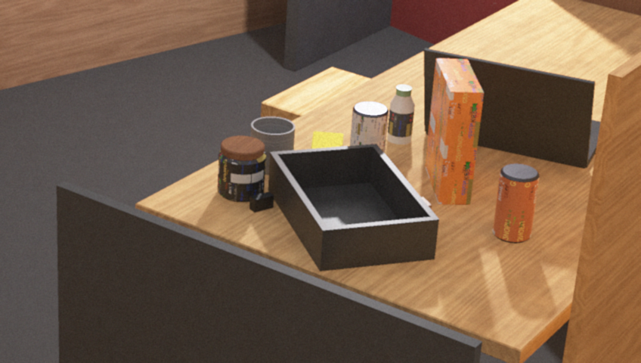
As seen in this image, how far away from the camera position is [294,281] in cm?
218.2

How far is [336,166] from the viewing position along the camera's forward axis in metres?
2.671

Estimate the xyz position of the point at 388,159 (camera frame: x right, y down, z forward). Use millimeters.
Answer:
(119, -38, 2629)

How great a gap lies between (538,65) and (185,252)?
1.285m

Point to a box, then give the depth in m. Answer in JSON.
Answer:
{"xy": [453, 131], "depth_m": 2.590}

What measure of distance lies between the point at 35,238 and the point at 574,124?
199.5cm

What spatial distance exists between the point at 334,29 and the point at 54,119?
122.6cm

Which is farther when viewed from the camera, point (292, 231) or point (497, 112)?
point (497, 112)

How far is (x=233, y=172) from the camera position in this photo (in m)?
2.580

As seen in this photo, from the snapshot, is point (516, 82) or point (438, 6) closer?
point (516, 82)

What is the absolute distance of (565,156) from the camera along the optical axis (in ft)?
9.269

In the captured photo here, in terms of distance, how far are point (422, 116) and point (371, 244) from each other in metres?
0.646

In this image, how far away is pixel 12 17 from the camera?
5.148 m

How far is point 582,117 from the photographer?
9.016 ft

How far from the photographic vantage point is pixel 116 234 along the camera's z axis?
2359mm

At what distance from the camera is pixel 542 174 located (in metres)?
2.794

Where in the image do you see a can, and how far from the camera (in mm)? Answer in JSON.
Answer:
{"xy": [515, 203], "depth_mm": 2500}

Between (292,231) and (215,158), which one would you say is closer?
(292,231)

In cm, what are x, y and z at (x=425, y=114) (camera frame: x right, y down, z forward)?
(20.4, -12.9, 288.9)
